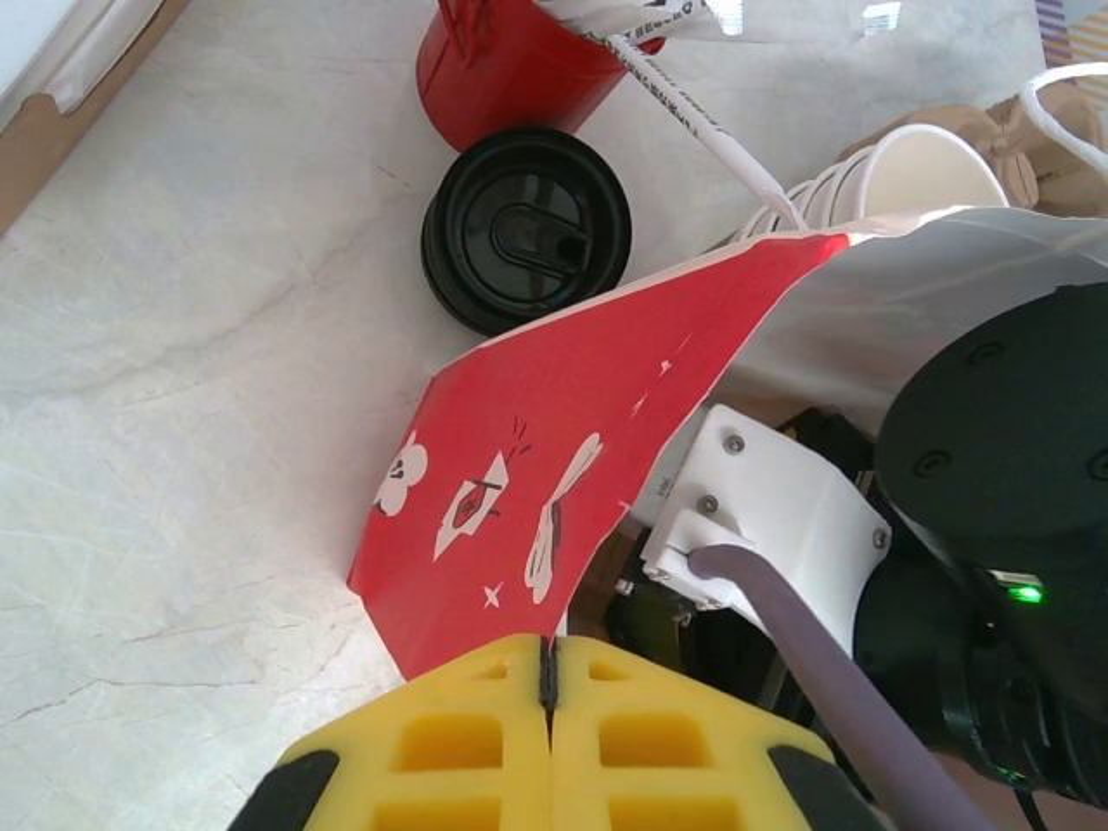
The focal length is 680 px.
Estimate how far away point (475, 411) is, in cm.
23.4
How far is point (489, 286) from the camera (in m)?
0.313
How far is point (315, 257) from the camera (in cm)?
32.0
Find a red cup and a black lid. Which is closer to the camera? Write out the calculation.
Red cup: at (497, 64), depth ≈ 28.4 cm
Black lid: at (525, 241), depth ≈ 31.9 cm
Depths: 28.4 < 31.9
Closer to the camera: red cup
